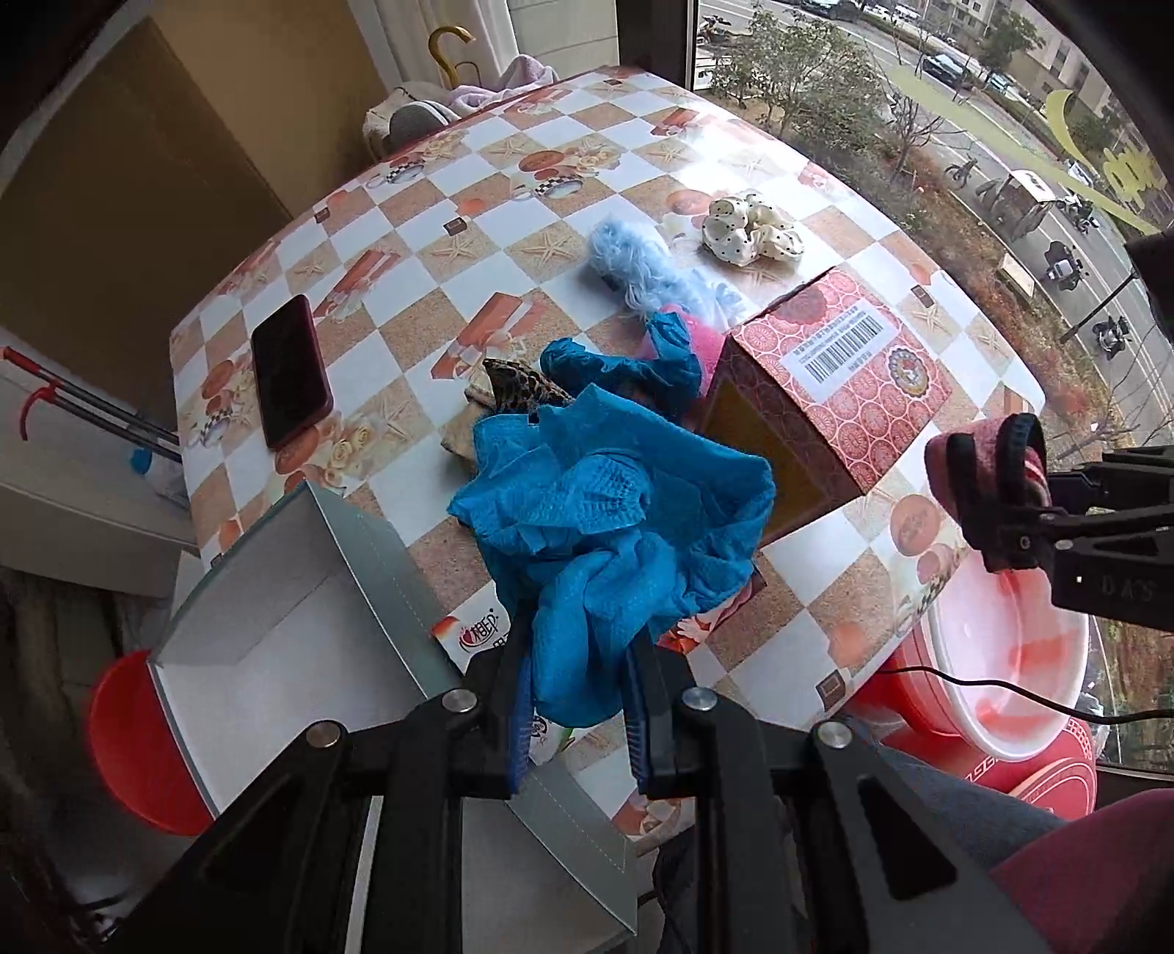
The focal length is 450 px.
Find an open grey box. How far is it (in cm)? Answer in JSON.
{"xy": [294, 588], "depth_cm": 27.2}
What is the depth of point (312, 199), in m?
0.55
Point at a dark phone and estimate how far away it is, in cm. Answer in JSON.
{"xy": [290, 371], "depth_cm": 33.8}
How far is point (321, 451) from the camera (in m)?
0.32
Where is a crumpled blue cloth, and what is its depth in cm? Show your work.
Pixel: (610, 514)
Edges: (450, 499), (706, 611)
Apparent span = √((706 - 450)² + (611 - 499)²) = 279 px
Real span ≈ 7.3 cm
Distance from the camera = focal length × real span / apparent span = 450 × 7.3 / 279 = 11.8 cm
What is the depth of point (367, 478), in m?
0.31
